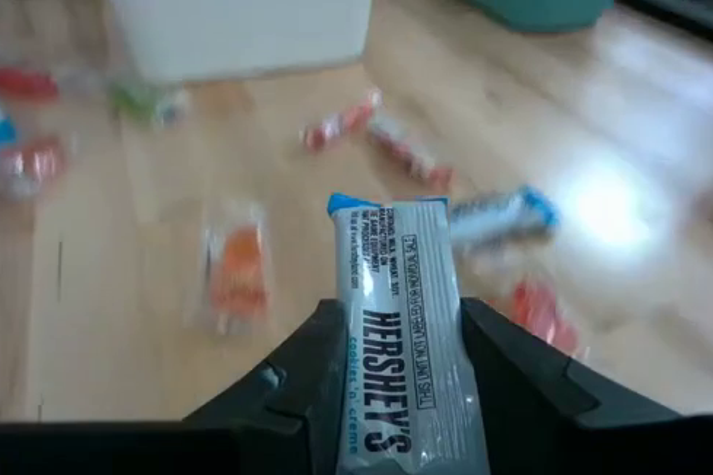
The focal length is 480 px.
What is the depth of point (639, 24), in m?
0.50
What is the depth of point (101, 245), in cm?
22.3
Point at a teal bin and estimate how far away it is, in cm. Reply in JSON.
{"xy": [538, 8], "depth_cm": 43.7}
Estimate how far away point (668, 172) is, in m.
0.30
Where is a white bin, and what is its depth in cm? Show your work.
Location: (209, 31)
Endpoints: (124, 34), (365, 34)
Span in the image = 365 - 124 = 241 px
True span ≈ 17.4 cm
Depth = focal length · true span / span in the image = 480 · 17.4 / 241 = 34.7 cm
